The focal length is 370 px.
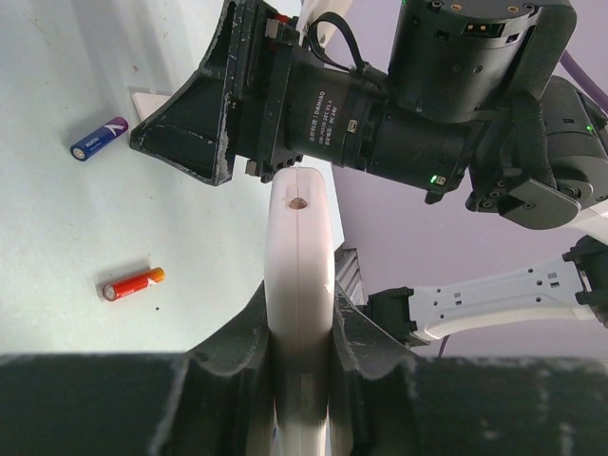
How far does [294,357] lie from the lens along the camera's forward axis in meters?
0.098

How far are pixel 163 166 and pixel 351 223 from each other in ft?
2.034

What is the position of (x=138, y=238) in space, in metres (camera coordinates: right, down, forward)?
(-0.108, 0.005, 0.236)

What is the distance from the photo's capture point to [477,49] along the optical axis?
15.8 centimetres

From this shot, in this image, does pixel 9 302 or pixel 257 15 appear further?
pixel 257 15

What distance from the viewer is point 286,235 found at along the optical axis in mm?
95

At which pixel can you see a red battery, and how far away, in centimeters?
[133,283], 22.0 centimeters

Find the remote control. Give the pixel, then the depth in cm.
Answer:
(299, 246), 9.3 cm

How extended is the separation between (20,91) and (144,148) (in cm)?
6.9

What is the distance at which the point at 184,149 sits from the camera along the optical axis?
0.225 m

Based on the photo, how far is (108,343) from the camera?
205mm

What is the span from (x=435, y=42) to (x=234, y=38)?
0.097 meters

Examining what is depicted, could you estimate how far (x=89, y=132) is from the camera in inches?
8.27

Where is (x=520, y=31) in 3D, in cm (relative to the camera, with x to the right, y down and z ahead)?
(9.0, -8.4, 15.5)

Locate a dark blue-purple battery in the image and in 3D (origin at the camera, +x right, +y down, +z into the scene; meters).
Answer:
(100, 139), at (-0.118, -0.052, 0.209)

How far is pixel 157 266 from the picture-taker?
9.80 inches

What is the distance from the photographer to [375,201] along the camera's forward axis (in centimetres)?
82.3

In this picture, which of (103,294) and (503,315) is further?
(503,315)

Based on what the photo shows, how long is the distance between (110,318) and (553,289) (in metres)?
0.423

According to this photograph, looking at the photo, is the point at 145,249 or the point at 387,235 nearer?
the point at 145,249
